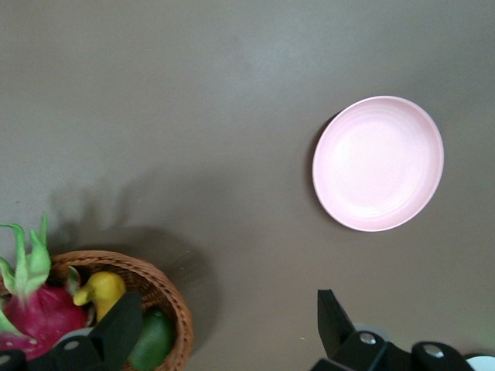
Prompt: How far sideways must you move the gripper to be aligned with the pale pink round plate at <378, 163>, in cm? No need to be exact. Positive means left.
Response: -21

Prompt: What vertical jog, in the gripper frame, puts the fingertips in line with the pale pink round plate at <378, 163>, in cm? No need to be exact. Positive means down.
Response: -6

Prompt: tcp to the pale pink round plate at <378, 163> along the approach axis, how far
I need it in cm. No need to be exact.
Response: 29

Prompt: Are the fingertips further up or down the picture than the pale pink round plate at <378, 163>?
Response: down

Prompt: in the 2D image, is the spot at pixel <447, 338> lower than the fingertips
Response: yes

